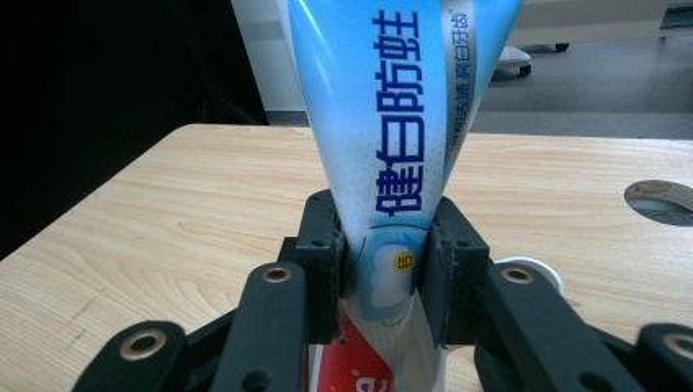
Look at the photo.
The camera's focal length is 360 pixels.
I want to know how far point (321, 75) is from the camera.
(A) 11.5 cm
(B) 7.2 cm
(B)

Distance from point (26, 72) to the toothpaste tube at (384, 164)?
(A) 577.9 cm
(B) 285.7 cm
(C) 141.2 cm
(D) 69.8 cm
(C)

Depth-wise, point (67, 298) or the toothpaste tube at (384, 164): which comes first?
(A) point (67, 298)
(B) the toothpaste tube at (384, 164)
(B)

